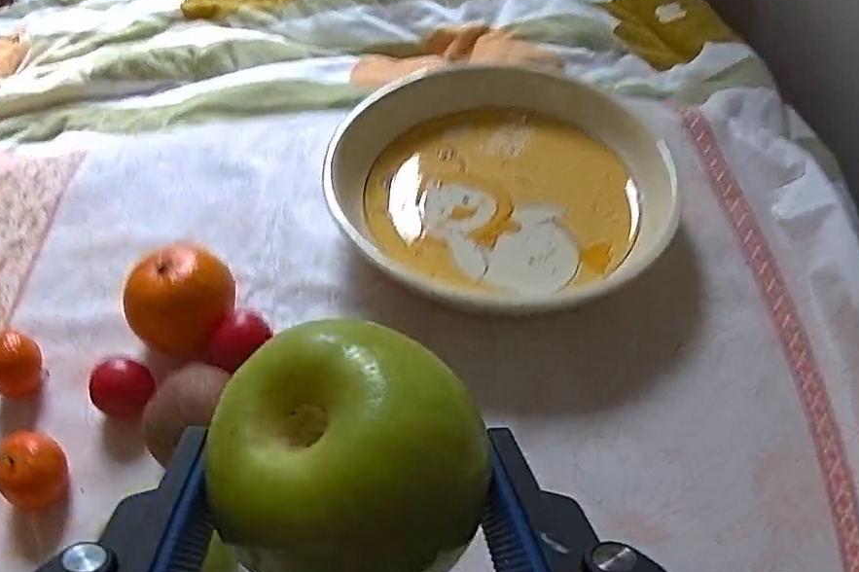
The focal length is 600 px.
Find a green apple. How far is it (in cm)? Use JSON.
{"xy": [343, 453], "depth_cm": 8.5}
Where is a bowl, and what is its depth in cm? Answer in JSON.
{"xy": [659, 201], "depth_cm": 29.0}
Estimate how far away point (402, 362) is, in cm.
9.5
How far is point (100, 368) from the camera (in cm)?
27.4
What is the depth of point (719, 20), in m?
0.686
